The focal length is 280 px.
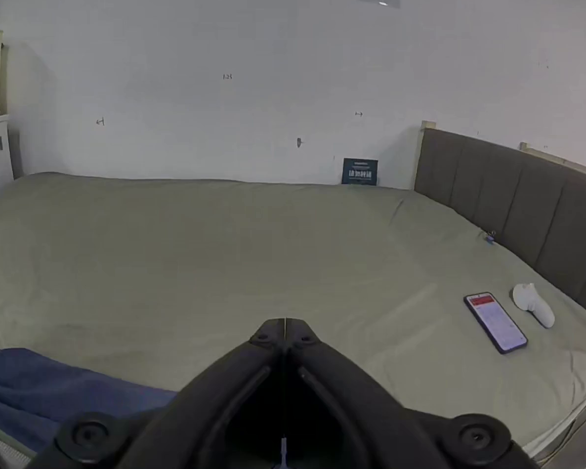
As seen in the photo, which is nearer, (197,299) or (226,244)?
(197,299)

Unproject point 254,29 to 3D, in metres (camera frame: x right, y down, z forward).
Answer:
(-0.165, -0.878, 0.983)

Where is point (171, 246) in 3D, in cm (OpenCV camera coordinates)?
(-29.8, 3.6, 64.9)

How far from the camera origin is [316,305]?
1.695 ft

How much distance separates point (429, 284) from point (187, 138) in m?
1.127

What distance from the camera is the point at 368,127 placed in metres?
1.229

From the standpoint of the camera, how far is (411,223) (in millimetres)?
859

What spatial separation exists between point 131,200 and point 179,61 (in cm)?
65.5

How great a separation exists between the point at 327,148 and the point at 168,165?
76.1cm

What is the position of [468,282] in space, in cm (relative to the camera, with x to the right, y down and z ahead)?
(40.9, 12.3, 57.6)

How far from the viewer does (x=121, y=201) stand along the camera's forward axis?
34.60 inches

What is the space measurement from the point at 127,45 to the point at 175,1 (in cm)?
30.3

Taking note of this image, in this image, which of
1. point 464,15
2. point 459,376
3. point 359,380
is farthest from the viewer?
point 464,15

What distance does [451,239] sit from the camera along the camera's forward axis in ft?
2.460

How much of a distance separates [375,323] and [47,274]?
0.683m

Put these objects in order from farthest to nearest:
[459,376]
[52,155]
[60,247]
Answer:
[52,155], [60,247], [459,376]

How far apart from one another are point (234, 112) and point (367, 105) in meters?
0.614

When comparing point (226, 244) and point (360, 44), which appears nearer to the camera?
point (226, 244)

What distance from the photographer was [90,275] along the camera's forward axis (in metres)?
0.493

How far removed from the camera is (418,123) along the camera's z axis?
1.235 meters

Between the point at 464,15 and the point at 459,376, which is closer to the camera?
the point at 459,376

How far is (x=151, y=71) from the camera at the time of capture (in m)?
1.013

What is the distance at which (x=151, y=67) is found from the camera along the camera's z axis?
3.294 feet
